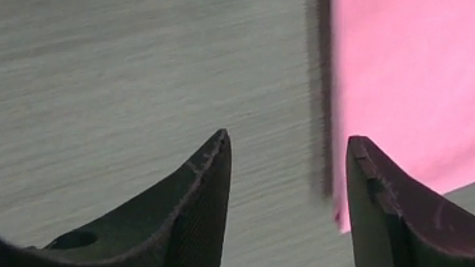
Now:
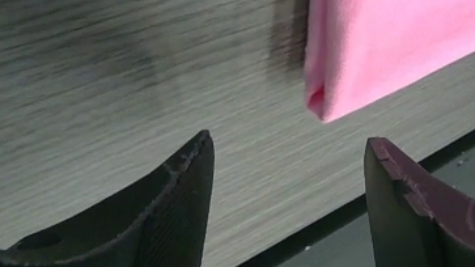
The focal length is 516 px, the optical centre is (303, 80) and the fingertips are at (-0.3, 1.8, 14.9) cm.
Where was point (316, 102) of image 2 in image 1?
[339, 217]
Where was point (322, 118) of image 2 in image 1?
[341, 227]
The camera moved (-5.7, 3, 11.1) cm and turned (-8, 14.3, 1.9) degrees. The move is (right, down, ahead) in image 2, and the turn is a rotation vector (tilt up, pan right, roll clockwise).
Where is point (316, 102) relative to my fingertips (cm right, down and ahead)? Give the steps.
Same point in image 1: (339, 217)
Lens distortion: small
Without the rotation = (339, 217) rotated by (8, -14.3, -1.9) degrees = (213, 144)
Shift in x = 213 - 316 = -103 px
Pixels from centre = 213 - 303 = -90 px
Depth = (focal length * move right - pixels from centre * move ahead) / shift = (516 * (-5.7) - (-90) * 11.1) / (-103) = (-2941.2 - (-999)) / (-103) = -1942.2 / (-103) = 18.9 cm
Right of the camera = (x - centre x) * depth / focal length = (316 - 303) * 18.9 / 516 = 0.5 cm
Down from the camera = (y - centre y) * depth / focal length = (102 - 80) * 18.9 / 516 = 0.8 cm
Offset = (right, down, depth) - fingertips = (0.5, 0.8, 18.9) - (-0.3, 1.8, 14.9) = (0.8, -1.0, 4.0) cm
If I closed now, would that point be between the fingertips? no
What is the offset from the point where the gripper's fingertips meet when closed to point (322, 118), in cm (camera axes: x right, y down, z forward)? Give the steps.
Same point in image 1: (341, 227)
Lens distortion: small
Without the rotation = (341, 227) rotated by (8, -14.3, -1.9) degrees = (215, 153)
Shift in x = 215 - 322 = -107 px
Pixels from centre = 215 - 303 = -88 px
Depth = (focal length * move right - pixels from centre * move ahead) / shift = (516 * (-5.7) - (-88) * 11.1) / (-107) = (-2941.2 - (-976.8)) / (-107) = -1964.4 / (-107) = 18.4 cm
Right of the camera = (x - centre x) * depth / focal length = (322 - 303) * 18.4 / 516 = 0.7 cm
Down from the camera = (y - centre y) * depth / focal length = (118 - 80) * 18.4 / 516 = 1.4 cm
Offset = (right, down, depth) - fingertips = (0.7, 1.4, 18.4) - (-0.3, 1.8, 14.9) = (1.0, -0.4, 3.5) cm
If I closed now, would that point be between the fingertips? no
